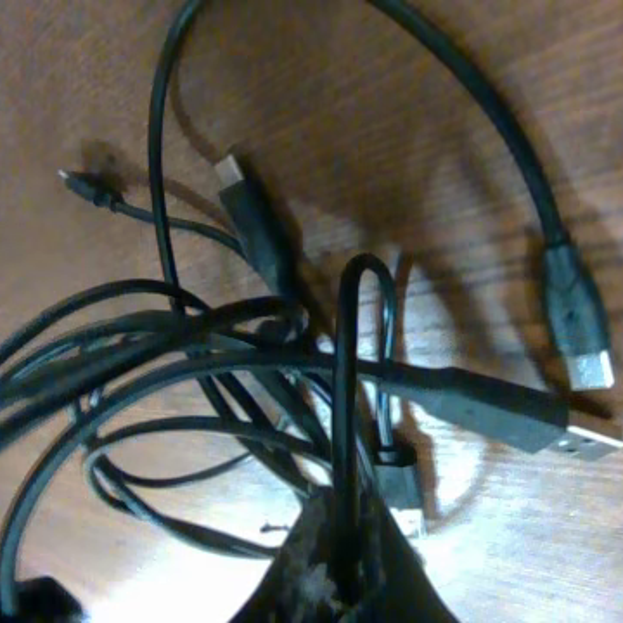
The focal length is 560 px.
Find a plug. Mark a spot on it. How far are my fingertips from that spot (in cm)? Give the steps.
Where the fingertips would meet: pixel (352, 516), depth ≈ 9.5 cm
Plug: pixel (571, 295), depth ≈ 10.3 cm
Forward = object depth - fingertip depth = 10.3 - 9.5 = 0.8 cm
Right of the fingertips ≈ 4.1 cm
Down from the fingertips ≈ -3.8 cm
Distance = √(forward² + right² + down²) = √(0.8² + 4.1² + (-3.8)²) = 5.6 cm
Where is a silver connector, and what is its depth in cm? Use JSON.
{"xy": [587, 366], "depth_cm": 11.1}
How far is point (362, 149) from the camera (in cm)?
12.1
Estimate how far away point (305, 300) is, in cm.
15.3
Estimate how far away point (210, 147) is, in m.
0.15
